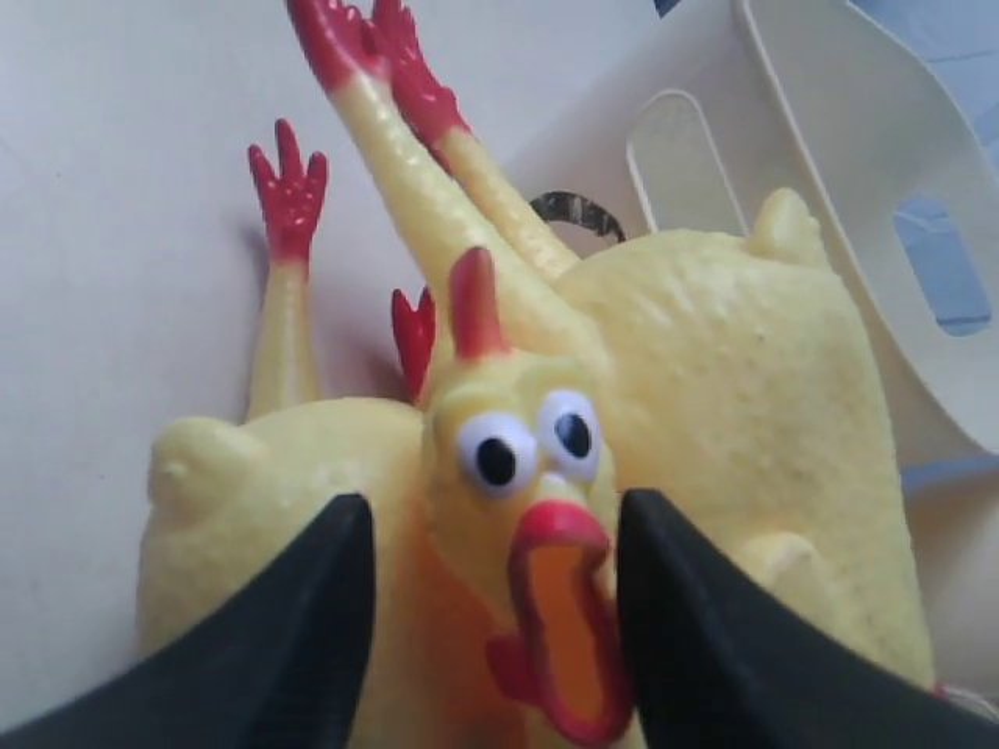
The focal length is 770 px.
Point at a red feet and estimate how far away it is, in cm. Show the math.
Location: (292, 195)
Endpoints: (278, 121), (310, 253)
Size in the image = √((310 - 278)² + (253 - 121)²) = 136 px
Actual size ≈ 4.3 cm
Distance from the camera = focal length × actual size / size in the image = 770 × 4.3 / 136 = 24.3 cm
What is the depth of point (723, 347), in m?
0.149
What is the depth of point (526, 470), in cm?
10.4
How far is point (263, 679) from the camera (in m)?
0.069
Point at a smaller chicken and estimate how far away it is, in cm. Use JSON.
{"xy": [487, 487], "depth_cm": 10.5}
